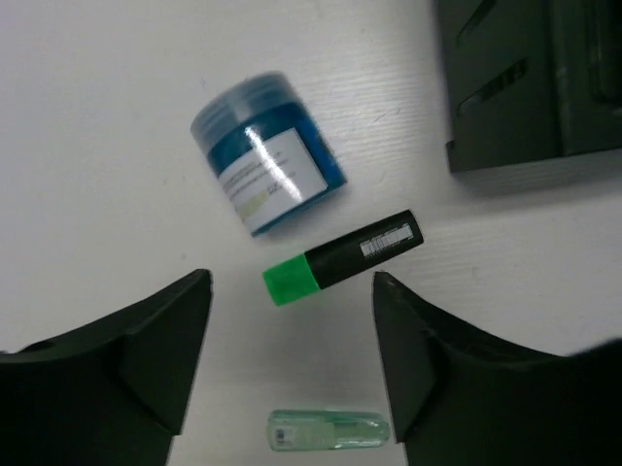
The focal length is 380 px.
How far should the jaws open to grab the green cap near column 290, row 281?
3.1 cm.
